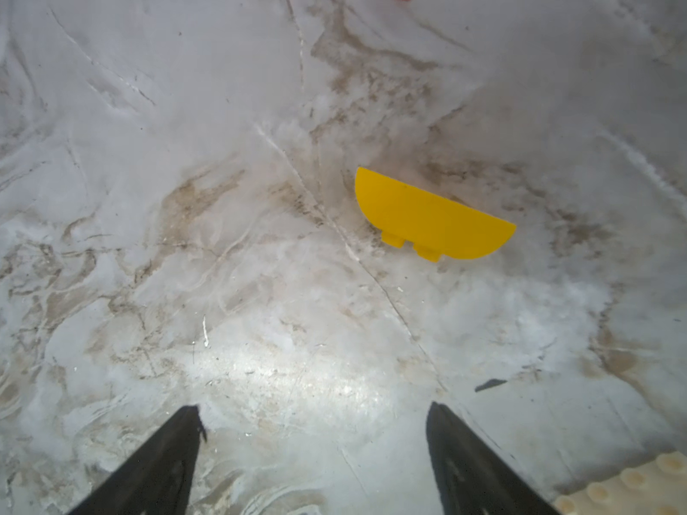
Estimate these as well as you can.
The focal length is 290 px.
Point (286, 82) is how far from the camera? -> 14.6 centimeters
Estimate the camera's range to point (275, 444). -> 17.8 centimeters
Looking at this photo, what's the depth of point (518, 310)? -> 15.2 centimeters
